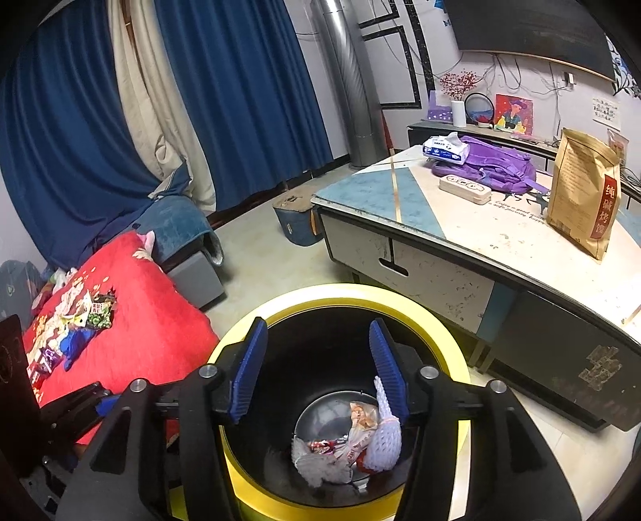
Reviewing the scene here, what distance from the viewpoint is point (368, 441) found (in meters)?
0.286

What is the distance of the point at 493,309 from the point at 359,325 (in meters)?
0.358

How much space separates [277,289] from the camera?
115.6 cm

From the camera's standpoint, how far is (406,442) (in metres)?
0.248

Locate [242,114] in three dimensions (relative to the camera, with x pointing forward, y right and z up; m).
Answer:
(1.601, -0.590, 1.166)

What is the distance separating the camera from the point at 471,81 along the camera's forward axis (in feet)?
3.574

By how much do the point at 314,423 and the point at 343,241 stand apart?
56.8 centimetres

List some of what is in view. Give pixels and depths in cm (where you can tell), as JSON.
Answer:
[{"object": "white foam fruit net", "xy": [384, 441]}, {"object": "flat box", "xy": [464, 188], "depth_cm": 55.6}, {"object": "brown paper bag", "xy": [585, 192]}, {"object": "blue stool", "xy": [296, 220], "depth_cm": 127.8}, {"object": "red blanket", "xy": [160, 320], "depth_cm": 25.0}, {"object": "purple backpack", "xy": [492, 160], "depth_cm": 60.6}]

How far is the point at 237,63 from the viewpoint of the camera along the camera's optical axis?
1380 mm

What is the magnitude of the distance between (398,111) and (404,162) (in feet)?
4.799

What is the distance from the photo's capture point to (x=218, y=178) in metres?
1.745

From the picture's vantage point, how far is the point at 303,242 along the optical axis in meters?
1.371

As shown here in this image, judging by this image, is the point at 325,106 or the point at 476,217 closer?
the point at 476,217

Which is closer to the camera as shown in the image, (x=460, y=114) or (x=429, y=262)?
(x=429, y=262)

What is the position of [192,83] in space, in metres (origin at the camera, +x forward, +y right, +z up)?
(1.260, -0.917, 1.309)

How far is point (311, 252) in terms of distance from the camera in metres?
1.316

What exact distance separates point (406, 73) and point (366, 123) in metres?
0.627

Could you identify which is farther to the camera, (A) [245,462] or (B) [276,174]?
(B) [276,174]
